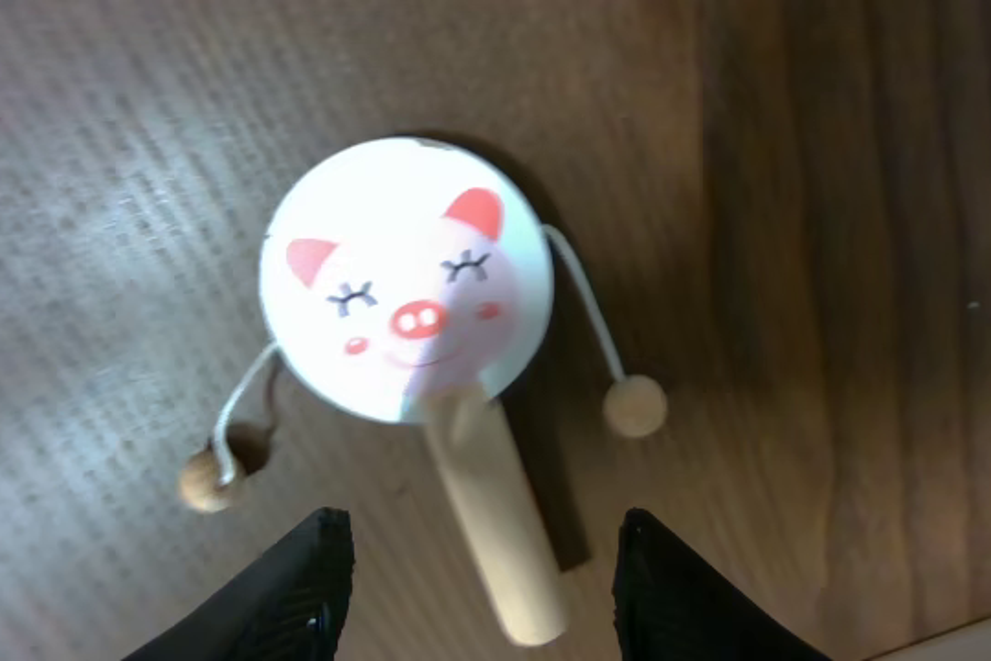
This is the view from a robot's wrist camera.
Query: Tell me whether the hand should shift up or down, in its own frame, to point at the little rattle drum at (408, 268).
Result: up
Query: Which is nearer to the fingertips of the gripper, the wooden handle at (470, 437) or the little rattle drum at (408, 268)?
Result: wooden handle
